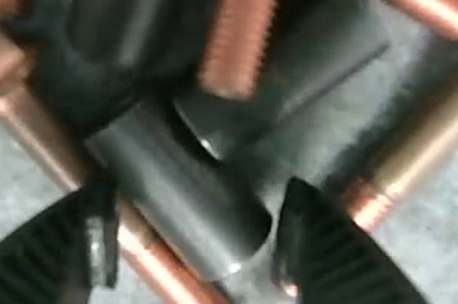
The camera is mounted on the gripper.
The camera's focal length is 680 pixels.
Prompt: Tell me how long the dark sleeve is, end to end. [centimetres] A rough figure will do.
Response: 3

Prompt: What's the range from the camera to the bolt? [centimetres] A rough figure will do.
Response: 12

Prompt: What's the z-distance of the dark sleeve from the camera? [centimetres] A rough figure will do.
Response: 11

